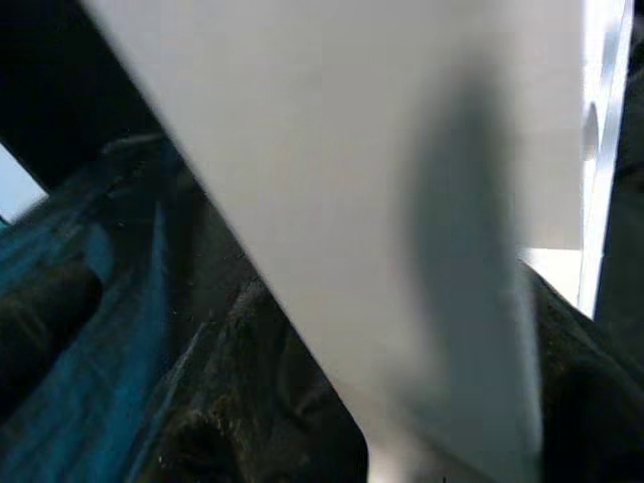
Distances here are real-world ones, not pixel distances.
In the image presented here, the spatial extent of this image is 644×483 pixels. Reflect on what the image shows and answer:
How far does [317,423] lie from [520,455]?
0.101 feet

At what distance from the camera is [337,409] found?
0.214ft

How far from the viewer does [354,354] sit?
0.062m

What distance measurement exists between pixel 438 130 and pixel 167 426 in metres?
0.057

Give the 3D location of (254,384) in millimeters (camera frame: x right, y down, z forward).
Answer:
(-11, 23, 62)

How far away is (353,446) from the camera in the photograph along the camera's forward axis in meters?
0.065

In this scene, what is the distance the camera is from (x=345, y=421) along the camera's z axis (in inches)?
2.58

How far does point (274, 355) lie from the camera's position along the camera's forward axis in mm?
64

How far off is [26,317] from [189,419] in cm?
9.2

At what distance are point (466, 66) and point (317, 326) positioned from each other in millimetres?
59

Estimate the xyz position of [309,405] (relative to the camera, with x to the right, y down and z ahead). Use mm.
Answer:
(-2, 26, 64)

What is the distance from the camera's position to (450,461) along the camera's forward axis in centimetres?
6.5

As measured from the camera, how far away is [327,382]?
0.216 feet

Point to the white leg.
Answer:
[383, 220]

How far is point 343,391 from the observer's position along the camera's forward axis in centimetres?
6.7
